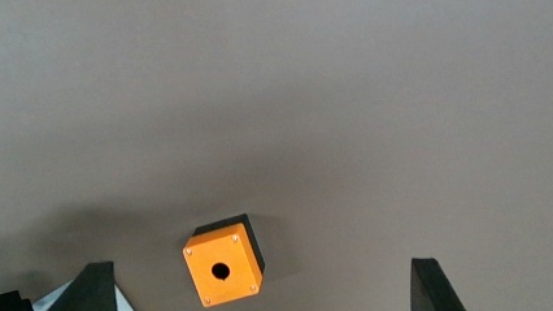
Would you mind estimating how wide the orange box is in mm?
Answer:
That'd be about 86 millimeters.
